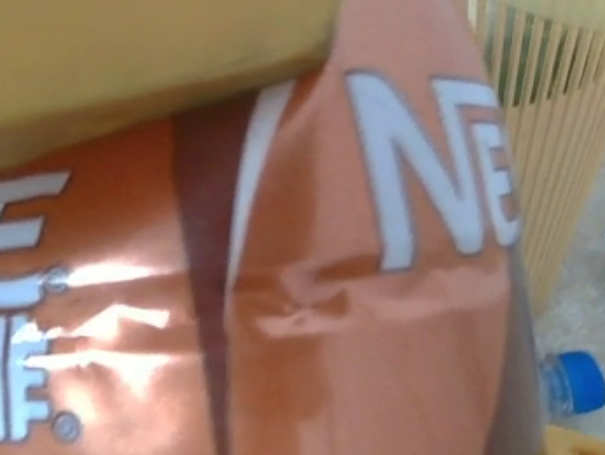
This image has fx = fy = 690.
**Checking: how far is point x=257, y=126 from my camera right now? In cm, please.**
5.2 cm.

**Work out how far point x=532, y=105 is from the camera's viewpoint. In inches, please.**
9.9 in.

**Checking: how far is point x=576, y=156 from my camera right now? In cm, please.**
28.1 cm.

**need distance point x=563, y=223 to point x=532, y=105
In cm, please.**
9.6 cm.

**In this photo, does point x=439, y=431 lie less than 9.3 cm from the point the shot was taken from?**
Yes.

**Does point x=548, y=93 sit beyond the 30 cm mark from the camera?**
No.

